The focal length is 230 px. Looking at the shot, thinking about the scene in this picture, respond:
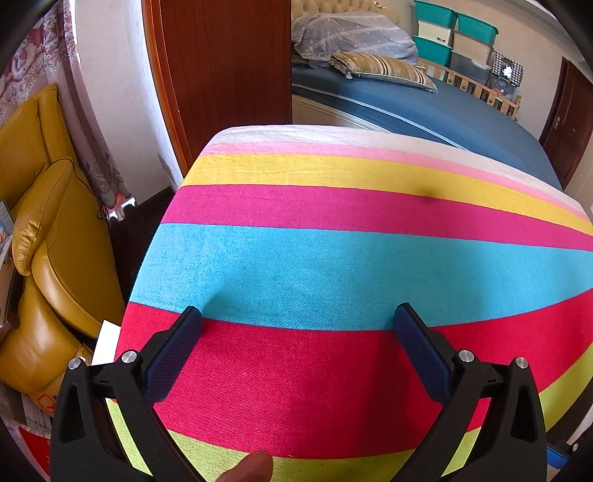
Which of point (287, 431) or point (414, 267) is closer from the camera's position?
point (287, 431)

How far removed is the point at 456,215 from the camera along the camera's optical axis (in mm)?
151

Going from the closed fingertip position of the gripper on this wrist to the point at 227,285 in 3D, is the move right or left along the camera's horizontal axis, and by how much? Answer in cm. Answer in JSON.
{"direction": "left", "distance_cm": 4.0}

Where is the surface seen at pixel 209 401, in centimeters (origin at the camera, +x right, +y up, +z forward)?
(-4.4, -7.6, 8.6)

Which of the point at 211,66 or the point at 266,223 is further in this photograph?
the point at 211,66

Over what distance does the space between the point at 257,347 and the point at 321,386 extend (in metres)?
0.036

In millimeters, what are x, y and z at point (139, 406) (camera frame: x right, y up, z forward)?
(-47, -47, 42)

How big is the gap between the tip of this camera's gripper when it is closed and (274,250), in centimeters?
3.5

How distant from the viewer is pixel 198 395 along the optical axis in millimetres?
87

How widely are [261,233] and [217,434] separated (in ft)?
0.387

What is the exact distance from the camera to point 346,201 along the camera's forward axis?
0.515 ft

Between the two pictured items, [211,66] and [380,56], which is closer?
[211,66]

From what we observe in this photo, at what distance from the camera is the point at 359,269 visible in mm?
128

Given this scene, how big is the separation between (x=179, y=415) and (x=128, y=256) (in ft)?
3.205

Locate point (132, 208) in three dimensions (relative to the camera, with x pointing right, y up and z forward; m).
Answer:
(-0.854, 0.188, 0.932)

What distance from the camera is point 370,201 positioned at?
0.157 meters

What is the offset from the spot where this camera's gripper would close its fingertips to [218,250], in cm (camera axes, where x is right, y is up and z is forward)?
(-5.0, 3.2, 0.5)

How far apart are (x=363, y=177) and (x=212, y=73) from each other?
0.977ft

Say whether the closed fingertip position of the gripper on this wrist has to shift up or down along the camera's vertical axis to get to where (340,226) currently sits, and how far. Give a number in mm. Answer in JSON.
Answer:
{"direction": "up", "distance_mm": 47}

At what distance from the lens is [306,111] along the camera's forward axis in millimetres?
1113

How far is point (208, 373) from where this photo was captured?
0.095 metres

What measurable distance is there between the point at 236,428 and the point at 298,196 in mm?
147

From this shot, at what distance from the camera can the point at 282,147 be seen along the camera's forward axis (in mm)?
197

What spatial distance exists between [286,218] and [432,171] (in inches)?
5.76

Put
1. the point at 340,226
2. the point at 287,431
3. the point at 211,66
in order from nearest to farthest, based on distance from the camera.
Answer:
the point at 287,431 < the point at 340,226 < the point at 211,66

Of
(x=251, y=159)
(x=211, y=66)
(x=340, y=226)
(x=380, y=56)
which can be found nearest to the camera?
(x=340, y=226)

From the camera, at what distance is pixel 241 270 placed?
12.8cm
